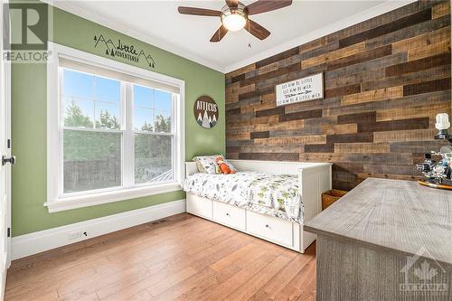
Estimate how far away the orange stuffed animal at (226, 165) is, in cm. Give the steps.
Endpoints: (216, 157), (234, 173)
Actual size ~ 38.8 cm
Size in pixels = sqrt((234 - 216)**2 + (173 - 157)**2) = 24 px
Focal length ~ 200 px
Depth = focal length * actual size / size in pixels = 200 * 38.8 / 24 = 323.3 cm
